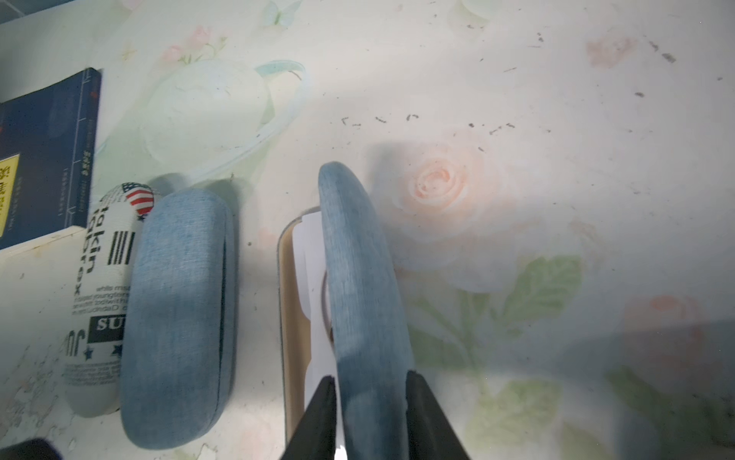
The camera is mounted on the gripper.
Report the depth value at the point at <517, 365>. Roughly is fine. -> 0.15 m
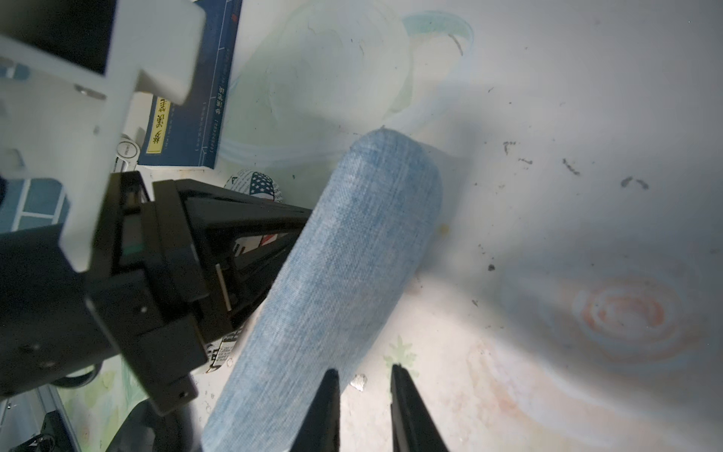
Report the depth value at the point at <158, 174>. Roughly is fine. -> 0.32 m
